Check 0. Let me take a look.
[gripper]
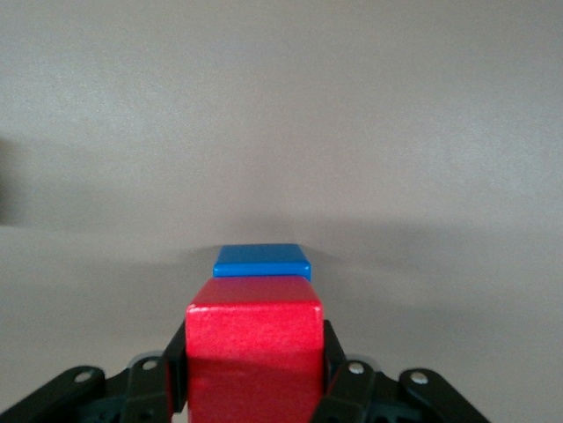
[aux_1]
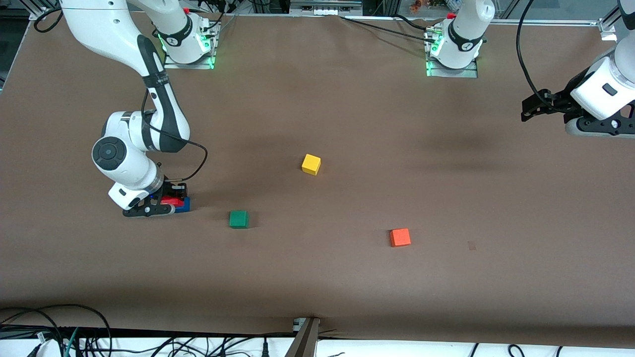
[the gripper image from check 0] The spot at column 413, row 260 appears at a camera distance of 8.9 inches.
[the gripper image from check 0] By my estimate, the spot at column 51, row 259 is 8.2 inches from the camera.
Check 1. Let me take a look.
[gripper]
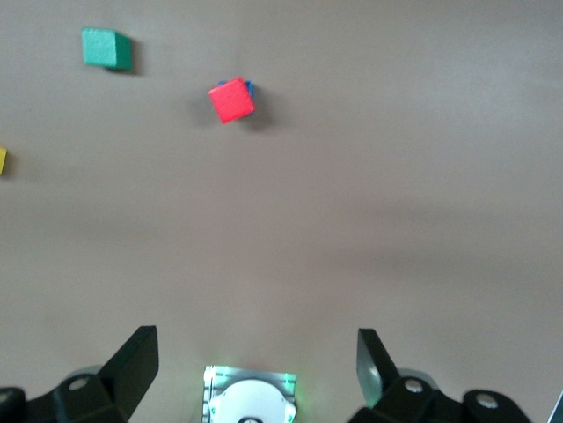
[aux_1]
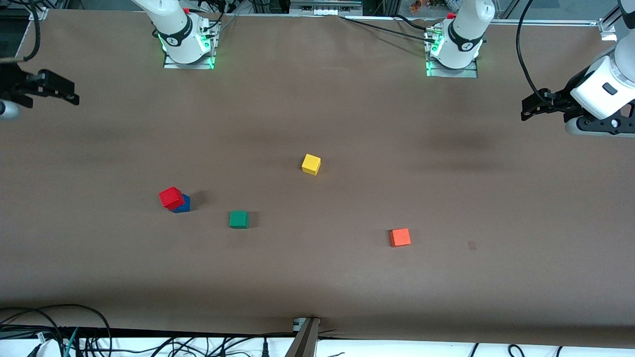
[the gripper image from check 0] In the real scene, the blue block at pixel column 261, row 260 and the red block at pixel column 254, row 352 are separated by 2.3 inches, point to point.
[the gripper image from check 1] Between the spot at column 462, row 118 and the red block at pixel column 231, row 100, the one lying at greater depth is the spot at column 462, row 118.
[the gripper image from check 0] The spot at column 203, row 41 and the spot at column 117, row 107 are 2.5 inches apart.
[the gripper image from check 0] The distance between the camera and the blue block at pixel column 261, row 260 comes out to 7.2 inches.
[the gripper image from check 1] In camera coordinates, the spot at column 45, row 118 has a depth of 22.3 inches.
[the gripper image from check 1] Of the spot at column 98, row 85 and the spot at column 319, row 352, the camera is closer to the spot at column 98, row 85.
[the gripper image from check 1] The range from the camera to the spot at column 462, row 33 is 20.8 inches.
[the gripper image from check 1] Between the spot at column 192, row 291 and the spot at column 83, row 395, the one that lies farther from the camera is the spot at column 192, row 291.
